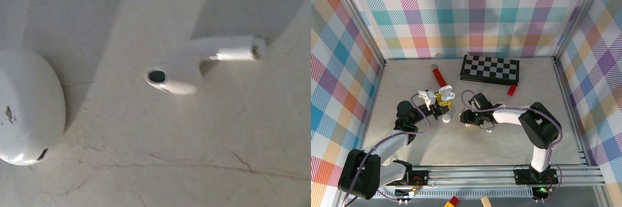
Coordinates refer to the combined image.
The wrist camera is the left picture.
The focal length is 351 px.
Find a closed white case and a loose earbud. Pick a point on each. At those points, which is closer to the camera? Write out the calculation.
Closed white case: pixel (20, 107), depth ≈ 13.3 cm
Loose earbud: pixel (187, 70), depth ≈ 9.7 cm
Comparison: 9.7 < 13.3
Closer: loose earbud
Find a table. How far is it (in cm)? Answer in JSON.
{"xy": [174, 199], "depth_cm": 11.8}
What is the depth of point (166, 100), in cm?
11.4
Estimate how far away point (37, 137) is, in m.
0.137
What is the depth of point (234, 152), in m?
0.101
